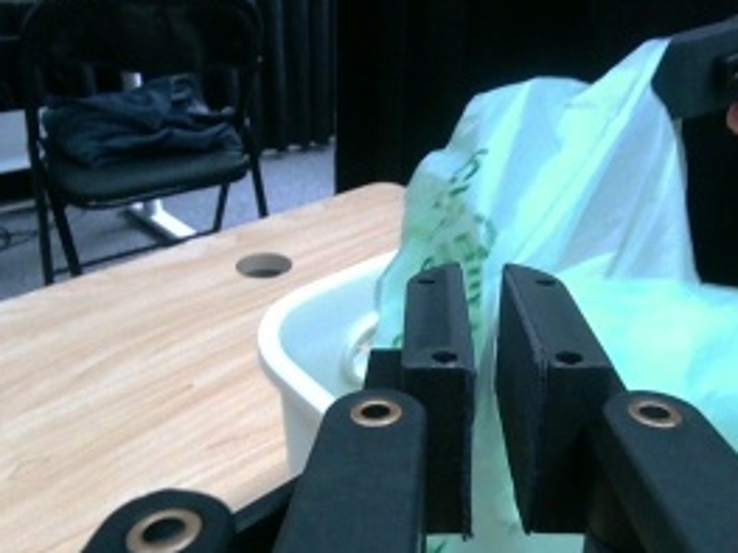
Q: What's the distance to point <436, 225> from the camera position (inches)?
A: It's 5.6 in away.
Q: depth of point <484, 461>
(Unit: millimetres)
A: Somewhere near 105 mm.
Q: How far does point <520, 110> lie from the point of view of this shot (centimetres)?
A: The camera is 15.2 cm from point <520, 110>.
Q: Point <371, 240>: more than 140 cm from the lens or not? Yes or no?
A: No
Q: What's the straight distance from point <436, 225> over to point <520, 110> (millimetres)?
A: The distance is about 39 mm.
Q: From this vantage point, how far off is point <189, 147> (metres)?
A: The depth is 1.304 m.
